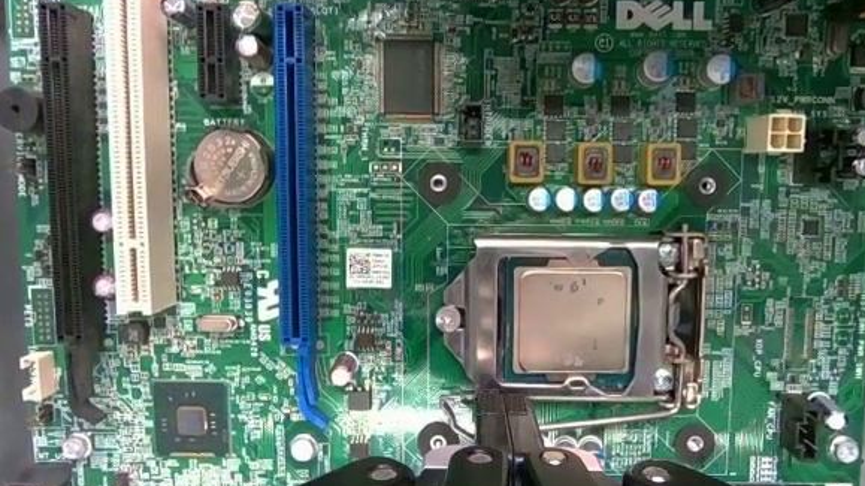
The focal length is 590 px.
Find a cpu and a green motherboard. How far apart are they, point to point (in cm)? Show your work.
Cpu: pixel (575, 322), depth ≈ 16.4 cm
Green motherboard: pixel (450, 84), depth ≈ 16.4 cm
Offset in the image plane ≈ 7.4 cm
Depth offset = 16.4 - 16.4 = 0.0 cm
Straight-line distance = √(offset in the image plane² + depth offset²) = √(7.4² + 0.0²) = 7.4 cm
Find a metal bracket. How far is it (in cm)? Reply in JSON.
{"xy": [680, 316], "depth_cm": 16.7}
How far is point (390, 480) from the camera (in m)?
0.106
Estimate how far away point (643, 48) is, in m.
0.163
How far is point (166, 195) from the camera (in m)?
0.163
